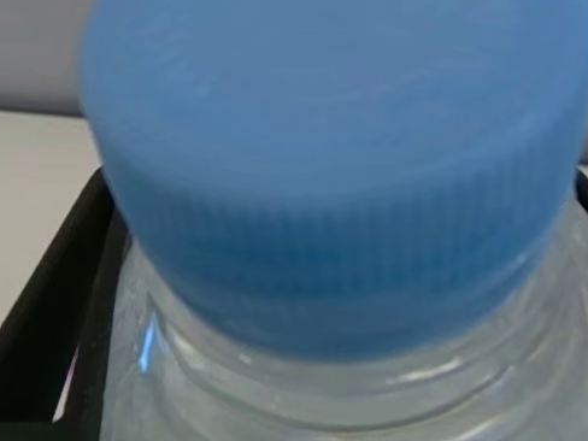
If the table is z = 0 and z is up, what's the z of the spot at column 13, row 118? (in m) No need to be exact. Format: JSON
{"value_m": 0.00}
